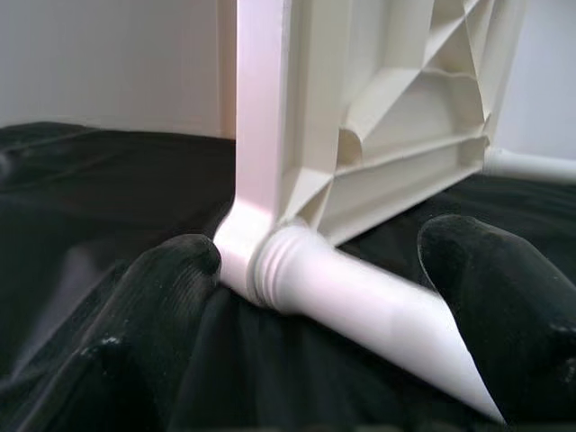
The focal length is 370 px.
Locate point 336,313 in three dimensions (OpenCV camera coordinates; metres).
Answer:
(0.021, 0.047, 0.168)

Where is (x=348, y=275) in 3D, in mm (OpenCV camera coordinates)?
(28, 30, 173)

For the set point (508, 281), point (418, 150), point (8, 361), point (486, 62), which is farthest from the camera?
point (486, 62)

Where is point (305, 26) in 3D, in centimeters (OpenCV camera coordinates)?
(0.8, -10.0, 19.5)

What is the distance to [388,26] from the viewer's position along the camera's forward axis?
294 millimetres

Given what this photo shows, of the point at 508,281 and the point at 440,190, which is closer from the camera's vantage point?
the point at 508,281

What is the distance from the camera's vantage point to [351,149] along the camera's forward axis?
25.3cm

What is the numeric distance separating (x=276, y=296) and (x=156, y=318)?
4.99 inches

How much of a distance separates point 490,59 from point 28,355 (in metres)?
0.546

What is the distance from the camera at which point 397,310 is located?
15.5cm

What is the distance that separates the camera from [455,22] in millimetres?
328

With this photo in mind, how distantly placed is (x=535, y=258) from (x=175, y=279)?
0.069 metres

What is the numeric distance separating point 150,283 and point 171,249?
14mm

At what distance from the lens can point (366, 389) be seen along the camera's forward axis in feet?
0.525

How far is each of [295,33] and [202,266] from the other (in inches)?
6.02

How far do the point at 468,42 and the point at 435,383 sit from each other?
342mm

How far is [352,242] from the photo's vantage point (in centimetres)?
29.0

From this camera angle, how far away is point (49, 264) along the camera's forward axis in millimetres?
225

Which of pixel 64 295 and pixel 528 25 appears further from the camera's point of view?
pixel 528 25

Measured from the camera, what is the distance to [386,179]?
0.324m

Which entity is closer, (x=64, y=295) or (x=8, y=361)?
(x=8, y=361)

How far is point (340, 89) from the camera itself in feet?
0.737

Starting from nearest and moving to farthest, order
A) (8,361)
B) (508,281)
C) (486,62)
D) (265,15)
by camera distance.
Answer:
(508,281) < (8,361) < (265,15) < (486,62)
